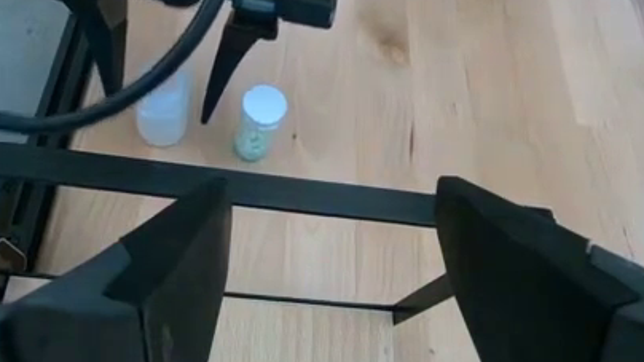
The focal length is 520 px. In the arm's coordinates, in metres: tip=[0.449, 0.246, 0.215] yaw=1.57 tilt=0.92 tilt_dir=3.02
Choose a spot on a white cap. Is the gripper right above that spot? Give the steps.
White cap: pixel (263, 99)
Going straight down, the gripper lands at: (244, 339)
Offset right in the image ≈ 0.005 m
Offset up in the image ≈ 0.129 m
Image right, in the arm's axes = (cos(yaw), sin(yaw)) = (cos(1.57), sin(1.57)) = (0.001, 1.000)
Image up, in the arm's axes = (-sin(yaw), cos(yaw)) = (-1.000, 0.001)
Move = offset right × image right + offset up × image up = 0.005 × (0.001, 1.000) + 0.129 × (-1.000, 0.001) = (-0.129, 0.005) m
New position = tip + move = (0.449, 0.246) + (-0.129, 0.005) = (0.320, 0.251) m
Distance to move = √((-0.129)² + 0.005²) = 0.129 m
Lined up (within 0.02 m)? 0.129 ≥ 0.02, so no
